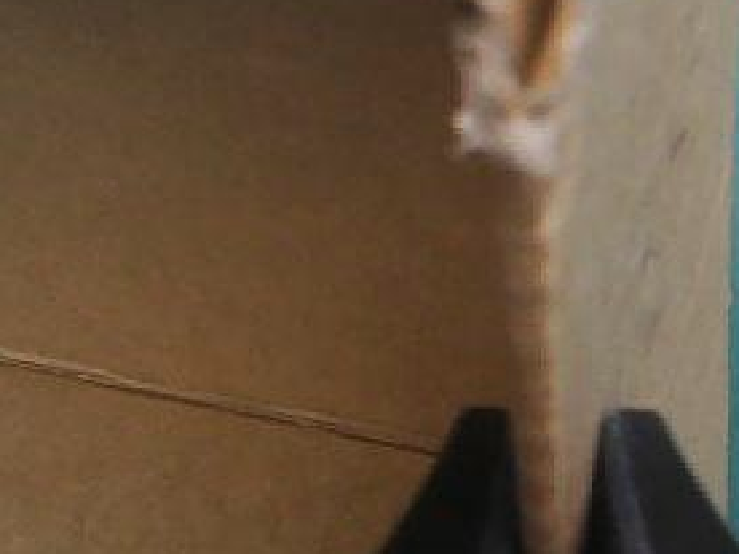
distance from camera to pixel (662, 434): 11.2 cm
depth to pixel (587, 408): 9.8 cm
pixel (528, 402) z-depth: 8.9 cm
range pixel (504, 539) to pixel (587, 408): 1.1 cm
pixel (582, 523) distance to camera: 10.2 cm
